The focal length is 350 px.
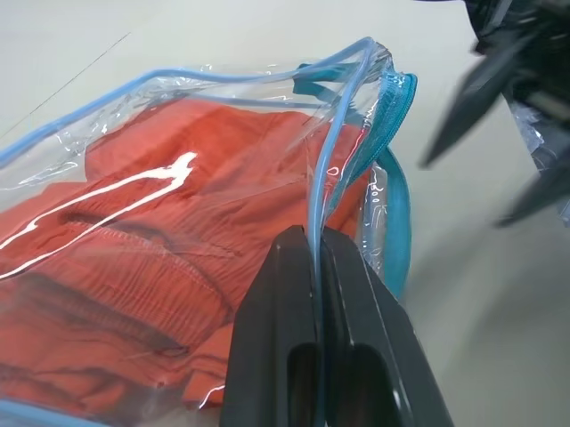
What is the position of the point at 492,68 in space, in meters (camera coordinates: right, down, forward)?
(0.085, -0.060, 0.143)

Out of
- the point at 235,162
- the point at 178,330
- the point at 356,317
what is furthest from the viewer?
the point at 235,162

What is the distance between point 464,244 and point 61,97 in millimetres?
336

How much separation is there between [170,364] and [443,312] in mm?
118

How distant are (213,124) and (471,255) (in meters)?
0.16

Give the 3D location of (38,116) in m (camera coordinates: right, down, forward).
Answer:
(-0.200, -0.080, 0.282)

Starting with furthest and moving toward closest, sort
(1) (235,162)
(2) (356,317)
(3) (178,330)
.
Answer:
(1) (235,162) > (3) (178,330) > (2) (356,317)

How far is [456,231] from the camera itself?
18.6 cm

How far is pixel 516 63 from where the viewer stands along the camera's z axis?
0.14 m

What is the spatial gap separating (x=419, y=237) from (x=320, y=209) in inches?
4.47

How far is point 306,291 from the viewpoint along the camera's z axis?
66mm

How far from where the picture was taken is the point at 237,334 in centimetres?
6.1

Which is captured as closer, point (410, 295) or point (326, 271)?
point (326, 271)

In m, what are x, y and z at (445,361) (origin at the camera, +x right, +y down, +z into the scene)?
(0.067, 0.061, 0.144)

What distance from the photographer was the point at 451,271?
0.17 metres

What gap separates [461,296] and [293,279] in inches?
5.02

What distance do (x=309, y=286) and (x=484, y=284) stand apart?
0.449 feet

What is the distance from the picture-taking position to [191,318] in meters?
0.13

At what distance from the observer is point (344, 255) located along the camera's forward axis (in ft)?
0.24

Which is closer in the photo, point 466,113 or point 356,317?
point 356,317

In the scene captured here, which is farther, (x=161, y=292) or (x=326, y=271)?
(x=161, y=292)

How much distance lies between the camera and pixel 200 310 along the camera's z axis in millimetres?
131

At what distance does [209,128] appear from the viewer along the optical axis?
7.94 inches
